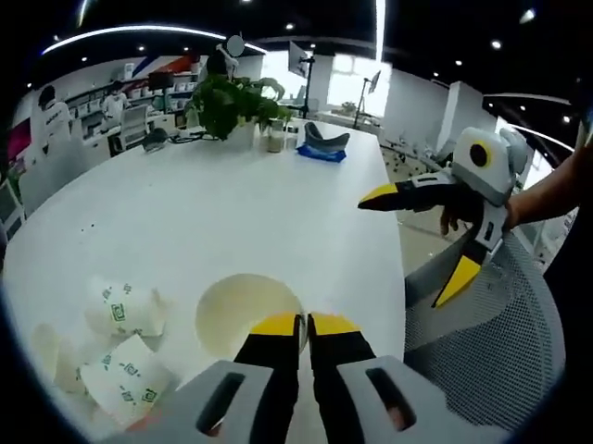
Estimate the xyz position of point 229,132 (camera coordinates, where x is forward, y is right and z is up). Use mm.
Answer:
(612, -254, 316)

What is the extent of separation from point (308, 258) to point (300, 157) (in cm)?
46.8

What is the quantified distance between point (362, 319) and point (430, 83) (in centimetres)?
593.1

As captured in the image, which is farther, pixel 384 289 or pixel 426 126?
pixel 426 126

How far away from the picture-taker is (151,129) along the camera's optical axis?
1.987 metres

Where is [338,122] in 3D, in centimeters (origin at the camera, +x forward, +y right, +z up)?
(308.8, 65.6, 174.1)

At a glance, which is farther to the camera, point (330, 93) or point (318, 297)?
point (330, 93)

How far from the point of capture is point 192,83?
3.997 meters

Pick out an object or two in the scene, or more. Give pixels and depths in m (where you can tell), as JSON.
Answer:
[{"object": "potted plant", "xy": [231, 104], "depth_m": 0.503}, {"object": "white paper cup", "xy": [246, 314], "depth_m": 0.123}, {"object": "grey mesh chair", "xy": [491, 342]}]

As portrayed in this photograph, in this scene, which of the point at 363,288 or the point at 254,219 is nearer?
the point at 363,288

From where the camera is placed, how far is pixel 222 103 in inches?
19.31

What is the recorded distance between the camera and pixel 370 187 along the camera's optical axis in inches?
20.92

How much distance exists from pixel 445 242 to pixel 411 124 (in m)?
3.835

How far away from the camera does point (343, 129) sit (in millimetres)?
1460

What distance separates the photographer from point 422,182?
0.620 ft

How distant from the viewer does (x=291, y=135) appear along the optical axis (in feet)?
2.328

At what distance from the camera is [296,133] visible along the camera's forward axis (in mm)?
714
